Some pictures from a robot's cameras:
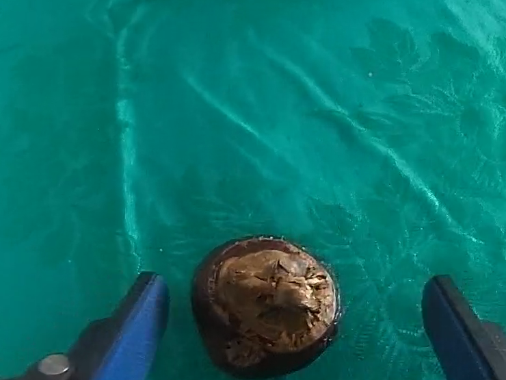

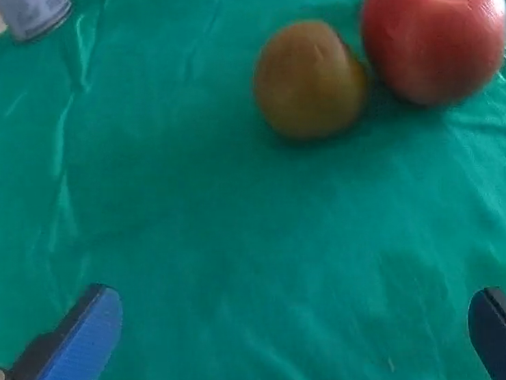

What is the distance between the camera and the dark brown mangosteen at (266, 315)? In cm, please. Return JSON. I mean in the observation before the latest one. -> {"estimate_cm": 10.3}
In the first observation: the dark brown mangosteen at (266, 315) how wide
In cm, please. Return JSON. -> {"estimate_cm": 4.0}
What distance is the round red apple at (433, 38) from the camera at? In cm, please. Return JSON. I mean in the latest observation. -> {"estimate_cm": 15.2}
